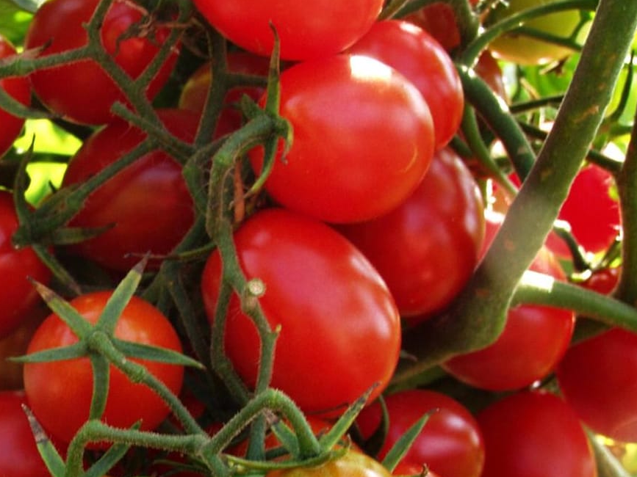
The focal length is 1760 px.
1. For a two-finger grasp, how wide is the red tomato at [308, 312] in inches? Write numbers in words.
one inch
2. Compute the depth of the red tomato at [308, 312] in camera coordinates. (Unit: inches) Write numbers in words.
twelve inches
